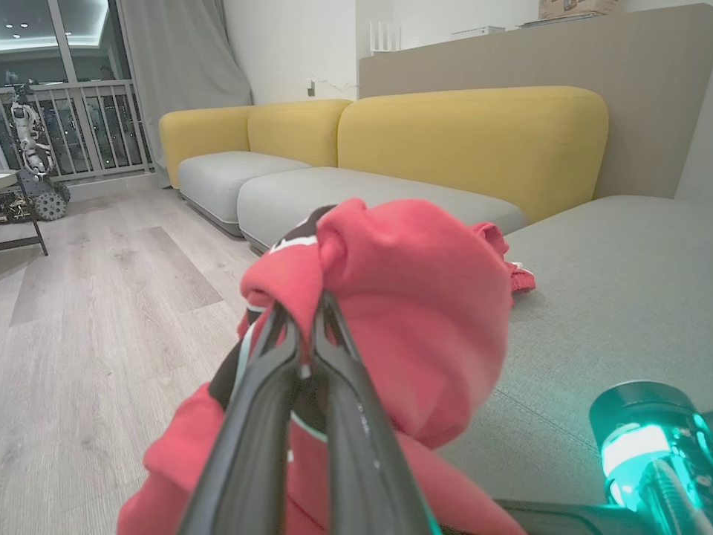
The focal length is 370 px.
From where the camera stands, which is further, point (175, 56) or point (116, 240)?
point (175, 56)

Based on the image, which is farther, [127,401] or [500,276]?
[127,401]

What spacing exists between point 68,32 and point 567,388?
14.028 feet

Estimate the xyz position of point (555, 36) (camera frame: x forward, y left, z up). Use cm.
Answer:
(129.1, -69.6, 81.0)

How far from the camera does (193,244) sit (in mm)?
1905

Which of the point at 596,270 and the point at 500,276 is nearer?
the point at 500,276

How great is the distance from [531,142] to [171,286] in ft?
4.67

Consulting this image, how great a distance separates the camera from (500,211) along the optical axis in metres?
1.14

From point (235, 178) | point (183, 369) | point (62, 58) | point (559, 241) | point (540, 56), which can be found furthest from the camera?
point (62, 58)

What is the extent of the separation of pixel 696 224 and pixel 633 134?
45.4cm

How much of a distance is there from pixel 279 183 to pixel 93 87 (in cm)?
289.1

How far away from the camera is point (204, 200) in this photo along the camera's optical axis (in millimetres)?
2137

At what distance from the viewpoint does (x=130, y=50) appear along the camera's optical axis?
9.285 ft

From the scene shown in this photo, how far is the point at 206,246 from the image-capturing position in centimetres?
185.8

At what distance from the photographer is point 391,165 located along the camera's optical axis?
5.512 ft

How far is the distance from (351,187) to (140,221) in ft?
5.73

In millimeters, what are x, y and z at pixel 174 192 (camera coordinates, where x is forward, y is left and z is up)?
(3061, 1635, 677)

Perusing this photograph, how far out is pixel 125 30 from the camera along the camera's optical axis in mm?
2769

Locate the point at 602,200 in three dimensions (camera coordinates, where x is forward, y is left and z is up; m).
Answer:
(1.082, -0.692, 0.189)

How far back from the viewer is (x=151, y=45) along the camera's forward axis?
2895 millimetres

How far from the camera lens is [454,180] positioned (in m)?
1.43

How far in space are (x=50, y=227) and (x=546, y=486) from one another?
304.9cm

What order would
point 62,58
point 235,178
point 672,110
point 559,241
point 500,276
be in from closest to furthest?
1. point 500,276
2. point 559,241
3. point 672,110
4. point 235,178
5. point 62,58
